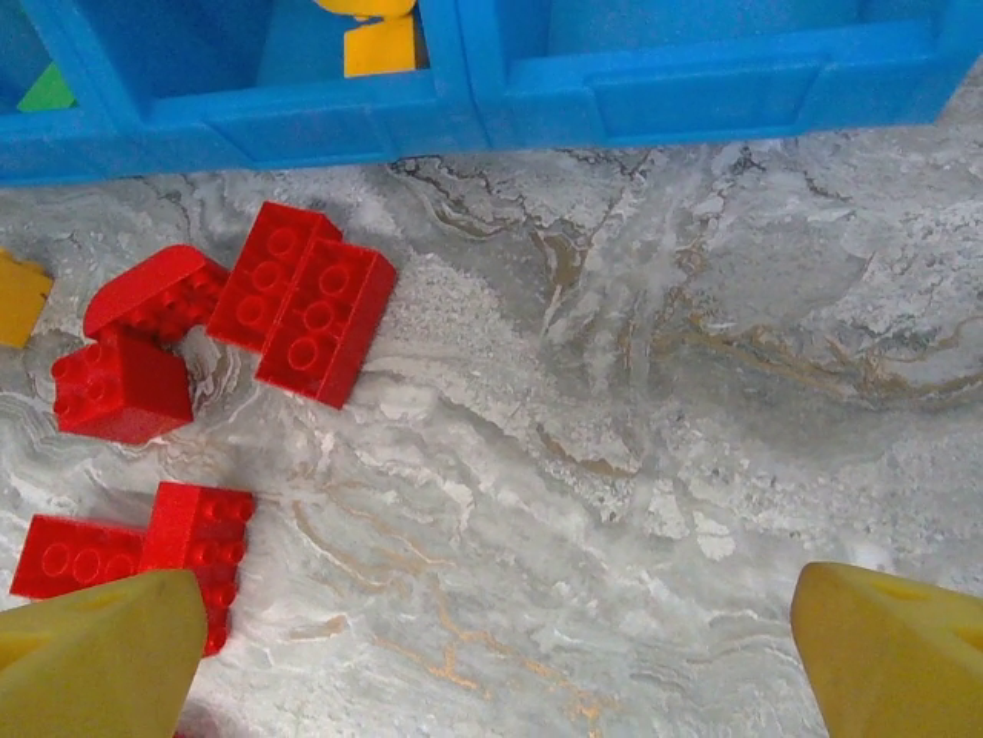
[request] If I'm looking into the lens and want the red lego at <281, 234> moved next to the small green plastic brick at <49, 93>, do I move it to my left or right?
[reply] right
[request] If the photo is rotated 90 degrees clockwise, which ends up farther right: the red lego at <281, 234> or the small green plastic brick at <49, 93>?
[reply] the small green plastic brick
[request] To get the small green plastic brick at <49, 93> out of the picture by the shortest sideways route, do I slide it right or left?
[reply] left
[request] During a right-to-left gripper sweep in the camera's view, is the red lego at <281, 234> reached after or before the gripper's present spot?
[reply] after
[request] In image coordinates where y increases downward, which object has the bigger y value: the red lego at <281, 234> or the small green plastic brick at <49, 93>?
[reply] the red lego
